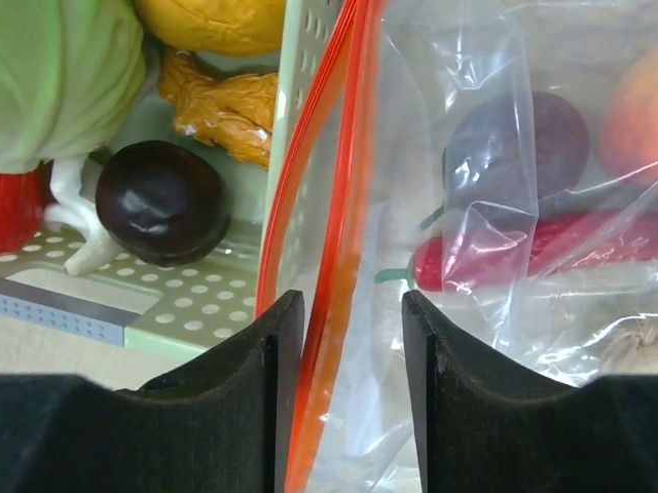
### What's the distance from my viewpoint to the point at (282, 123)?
15.9 cm from the camera.

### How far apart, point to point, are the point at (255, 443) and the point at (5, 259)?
22.4 cm

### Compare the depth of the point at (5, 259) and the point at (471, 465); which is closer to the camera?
The point at (471, 465) is closest.

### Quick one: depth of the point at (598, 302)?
I'd estimate 21.8 cm.

